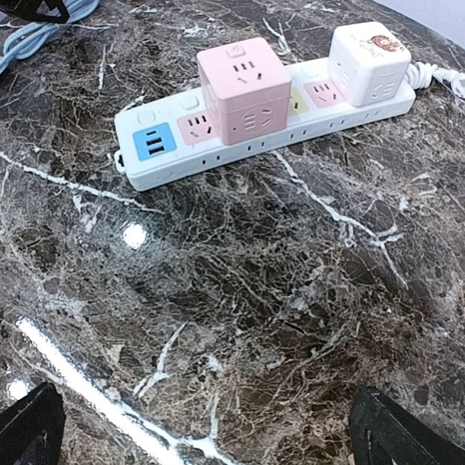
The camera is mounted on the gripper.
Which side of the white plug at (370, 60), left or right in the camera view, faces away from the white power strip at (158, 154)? right
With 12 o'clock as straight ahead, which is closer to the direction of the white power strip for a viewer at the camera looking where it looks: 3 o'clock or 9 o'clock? 9 o'clock
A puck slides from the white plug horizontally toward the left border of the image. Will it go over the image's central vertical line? yes
